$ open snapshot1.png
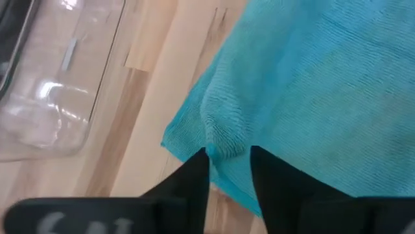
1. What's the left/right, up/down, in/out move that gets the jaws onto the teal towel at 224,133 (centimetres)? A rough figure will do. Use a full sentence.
The gripper-frame move from the fingertips to the teal towel at 224,133 is 0 cm left, 0 cm up and 3 cm forward.
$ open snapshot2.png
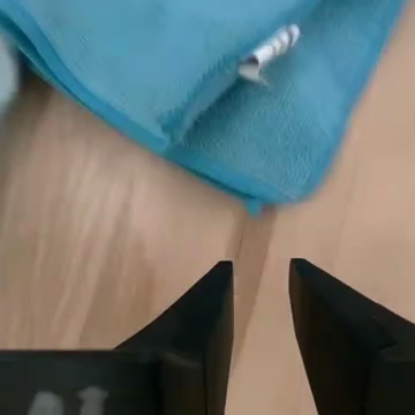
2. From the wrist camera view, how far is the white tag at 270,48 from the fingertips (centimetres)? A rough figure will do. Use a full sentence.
The gap between the jaw tips and the white tag at 270,48 is about 8 cm.
